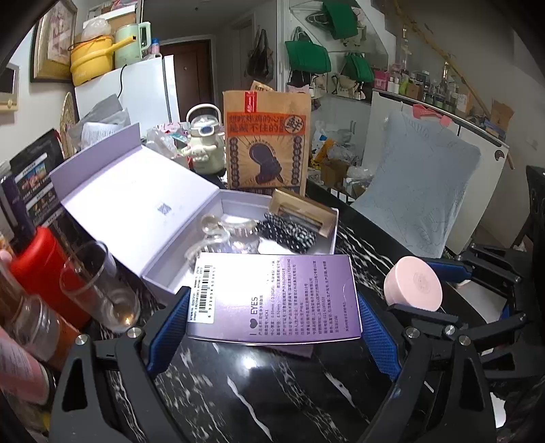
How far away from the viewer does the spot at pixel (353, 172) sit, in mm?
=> ~1597 mm.
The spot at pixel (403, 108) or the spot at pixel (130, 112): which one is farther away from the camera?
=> The spot at pixel (403, 108).
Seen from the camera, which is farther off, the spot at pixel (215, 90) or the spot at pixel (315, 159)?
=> The spot at pixel (215, 90).
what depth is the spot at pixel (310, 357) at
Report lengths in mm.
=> ~209 mm.
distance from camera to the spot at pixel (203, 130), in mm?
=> ~467 mm.
